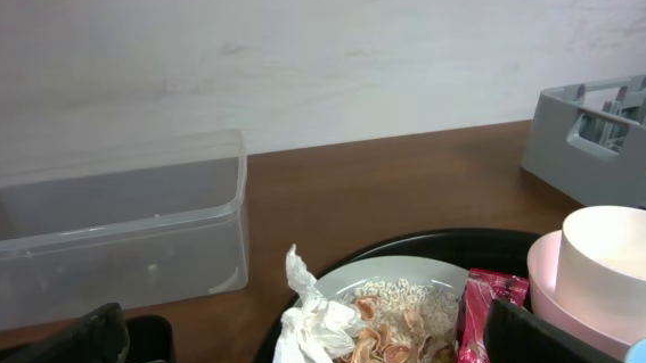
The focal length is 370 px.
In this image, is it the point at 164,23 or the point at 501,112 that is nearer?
the point at 164,23

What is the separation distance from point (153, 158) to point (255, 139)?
0.198 m

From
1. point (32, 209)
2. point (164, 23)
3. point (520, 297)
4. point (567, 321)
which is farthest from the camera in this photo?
point (164, 23)

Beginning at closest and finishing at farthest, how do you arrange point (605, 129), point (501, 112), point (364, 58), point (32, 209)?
point (605, 129), point (32, 209), point (364, 58), point (501, 112)

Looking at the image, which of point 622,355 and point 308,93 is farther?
point 308,93

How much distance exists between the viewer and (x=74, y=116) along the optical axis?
0.547m

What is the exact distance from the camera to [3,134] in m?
0.542

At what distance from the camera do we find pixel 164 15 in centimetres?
50.8

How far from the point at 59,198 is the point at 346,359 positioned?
0.401 meters

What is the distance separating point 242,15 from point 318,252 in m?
0.356

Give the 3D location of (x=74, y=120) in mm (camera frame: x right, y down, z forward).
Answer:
(-380, -94, 549)

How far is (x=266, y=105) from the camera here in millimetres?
587

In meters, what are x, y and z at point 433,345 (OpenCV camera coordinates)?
(0.075, 0.112, 0.251)

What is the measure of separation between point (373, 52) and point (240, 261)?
1.307ft

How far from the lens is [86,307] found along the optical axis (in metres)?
0.316

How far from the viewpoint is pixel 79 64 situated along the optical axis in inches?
20.35

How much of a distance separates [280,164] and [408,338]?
14.71 inches

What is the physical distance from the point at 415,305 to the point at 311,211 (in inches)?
7.66

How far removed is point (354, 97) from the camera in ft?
1.982

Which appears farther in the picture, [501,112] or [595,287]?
[501,112]

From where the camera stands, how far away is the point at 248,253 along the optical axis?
38.2 centimetres

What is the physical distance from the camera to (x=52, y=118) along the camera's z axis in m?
0.543

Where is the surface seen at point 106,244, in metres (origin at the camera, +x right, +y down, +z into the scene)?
(-0.168, 0.049, 0.278)
